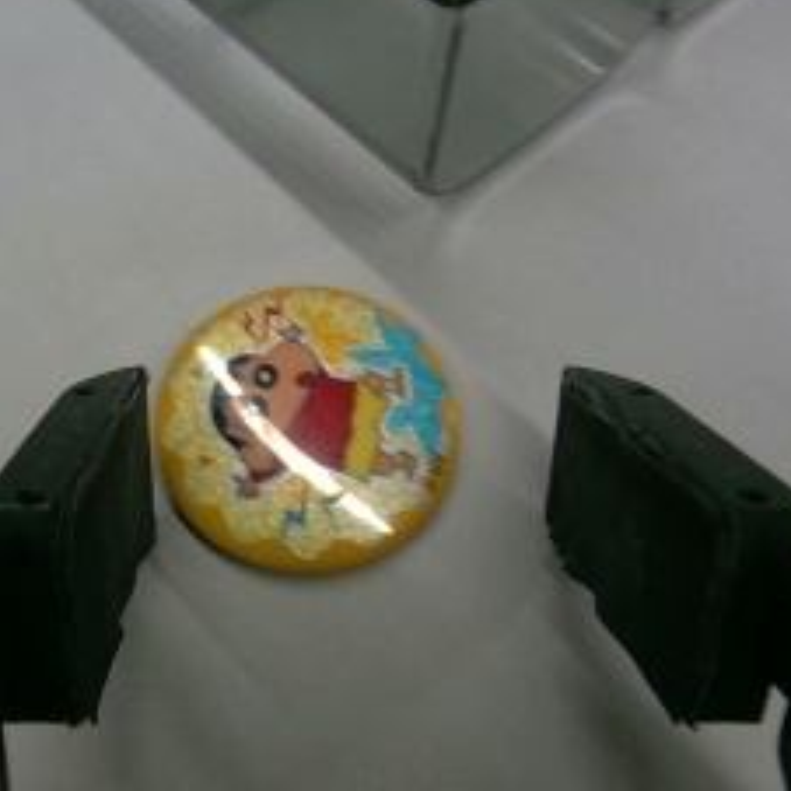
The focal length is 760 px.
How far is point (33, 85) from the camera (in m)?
0.148
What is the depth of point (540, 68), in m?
0.115
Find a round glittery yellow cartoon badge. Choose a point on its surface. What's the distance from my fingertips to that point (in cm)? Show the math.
Where the fingertips would meet: at (345, 414), depth ≈ 11.2 cm
Round glittery yellow cartoon badge: at (306, 432), depth ≈ 10.7 cm
Forward = object depth - fingertip depth = 10.7 - 11.2 = -0.5 cm
Right of the fingertips ≈ -0.6 cm
Down from the fingertips ≈ 0.2 cm
Total distance = sqrt(forward^2 + right^2 + down^2) = sqrt((-0.5)^2 + (-0.6)^2 + 0.2^2) = 0.8 cm
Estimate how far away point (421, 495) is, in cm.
10.5
